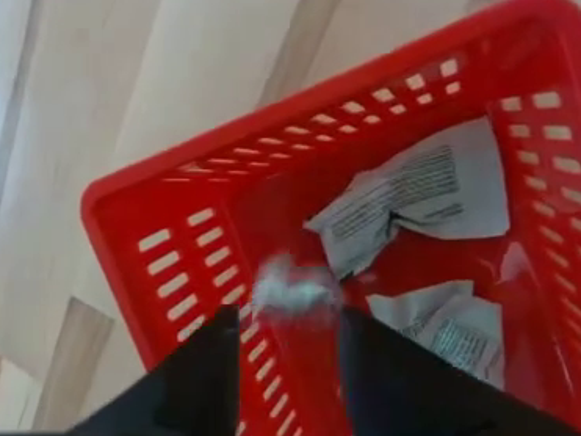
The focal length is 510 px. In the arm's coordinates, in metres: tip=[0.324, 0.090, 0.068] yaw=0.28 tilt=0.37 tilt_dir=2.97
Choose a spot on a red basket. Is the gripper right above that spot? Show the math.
Red basket: at (193, 214)
Where the gripper would land: (332, 270)
Gap right in the picture ≈ -0.043 m
Gap up in the picture ≈ 0.018 m
Picture right, in the arm's axes = (cos(yaw), sin(yaw)) = (cos(0.28), sin(0.28)) = (0.961, 0.276)
Picture up, in the arm's axes = (-sin(yaw), cos(yaw)) = (-0.276, 0.961)
Move = gap right · picture right + gap up · picture up = -0.043 · (0.961, 0.276) + 0.018 · (-0.276, 0.961) = (-0.046, 0.005) m
Target = tip + move = (0.324, 0.090) + (-0.046, 0.005) = (0.278, 0.095) m
Distance to move = √((-0.046)² + 0.005²) = 0.046 m
Lined up (within 0.02 m)? 0.046 ≥ 0.02, so no
